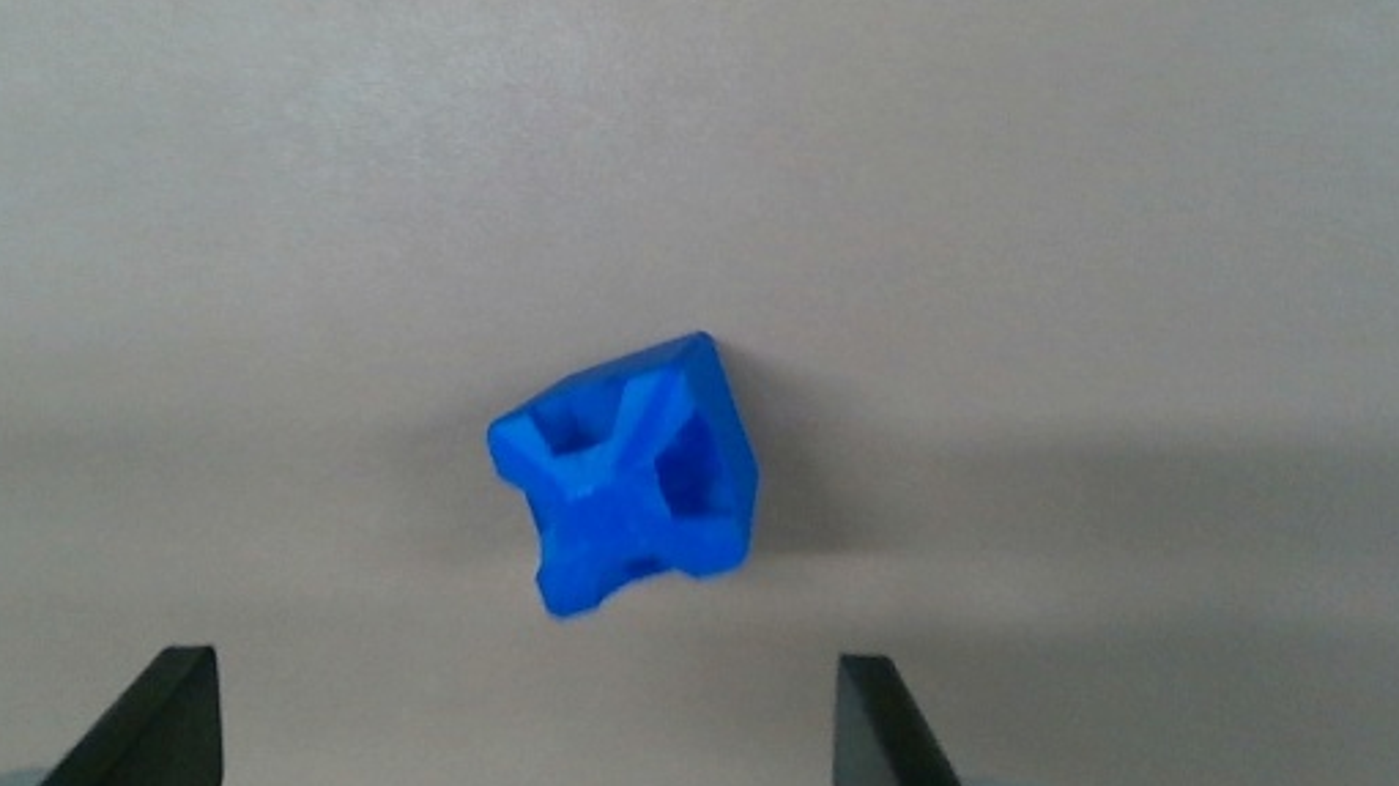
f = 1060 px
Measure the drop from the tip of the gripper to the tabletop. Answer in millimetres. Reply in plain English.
To bring its tips level with the tabletop, the hand must descend 154 mm.

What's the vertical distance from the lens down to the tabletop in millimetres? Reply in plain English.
The lens's height over the tabletop is 303 mm.

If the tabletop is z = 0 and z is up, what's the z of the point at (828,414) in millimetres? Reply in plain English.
The point at (828,414) is 0 mm above the tabletop.

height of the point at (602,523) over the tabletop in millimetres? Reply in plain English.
The point at (602,523) is 86 mm above the tabletop.

